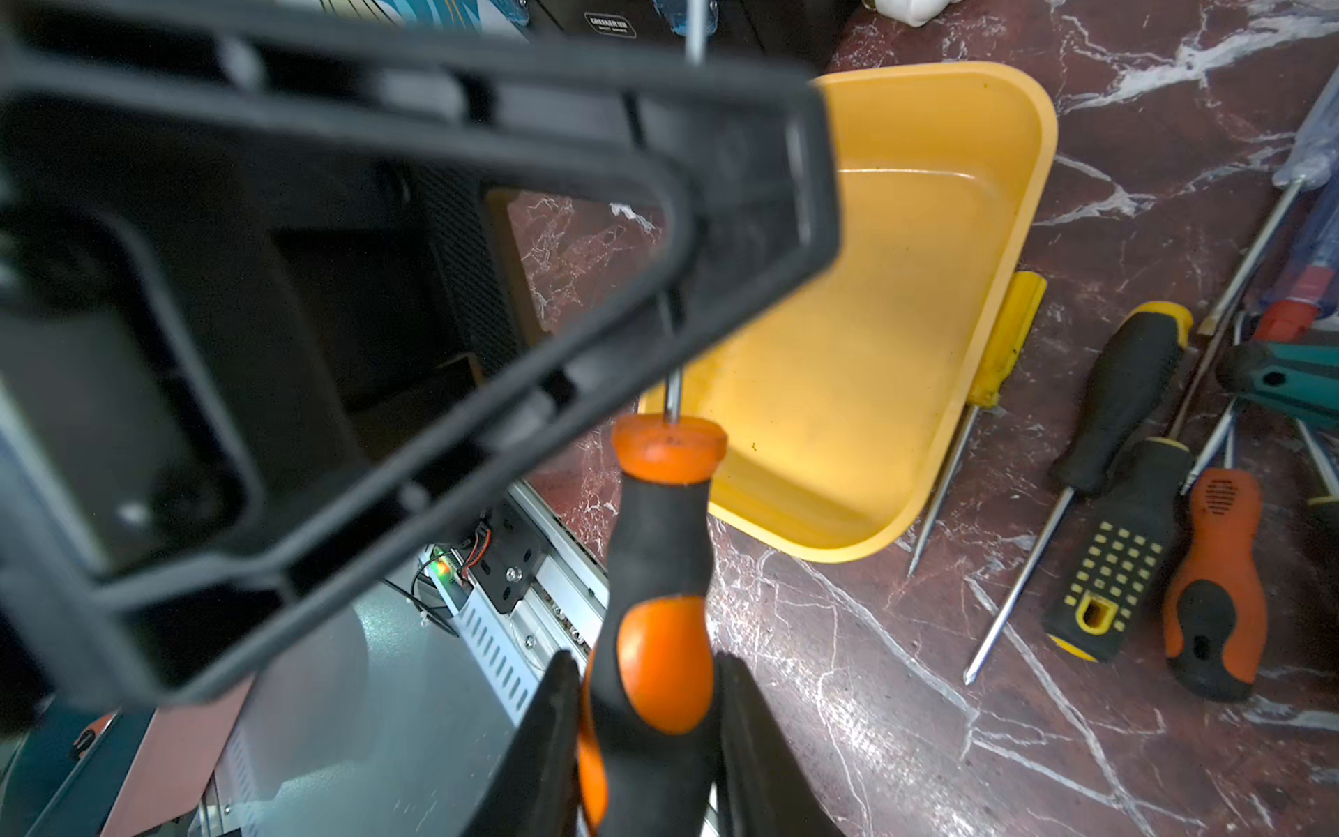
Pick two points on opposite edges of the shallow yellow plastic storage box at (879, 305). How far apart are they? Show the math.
True size ≈ 24.5 cm
Endpoints: (771, 546), (988, 63)
Apparent size = sqrt((988 - 771)^2 + (546 - 63)^2) = 530 px
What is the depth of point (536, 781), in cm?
6.1
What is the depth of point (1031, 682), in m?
0.220
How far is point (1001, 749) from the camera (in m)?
0.221
